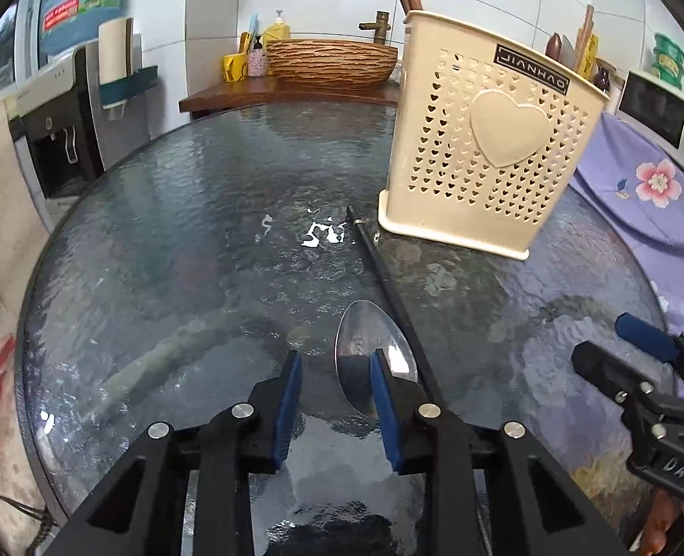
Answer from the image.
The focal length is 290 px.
The depth of the spot at pixel (x=266, y=270) exceeds that of the spot at pixel (x=324, y=331) by 2.6 cm.
Weighing the spot at pixel (x=503, y=174) against the spot at pixel (x=337, y=195) for camera distance, the nearer is the spot at pixel (x=503, y=174).
The spot at pixel (x=428, y=338) appears at a camera distance of 14.9 cm.
Along the camera's viewing axis, the spot at pixel (x=211, y=296) is 15.4 cm out.
From where the picture was taken, the spot at pixel (x=550, y=446) is about 10.3 cm away.
The spot at pixel (x=266, y=270) and the spot at pixel (x=337, y=195) are 10.4 cm apart.
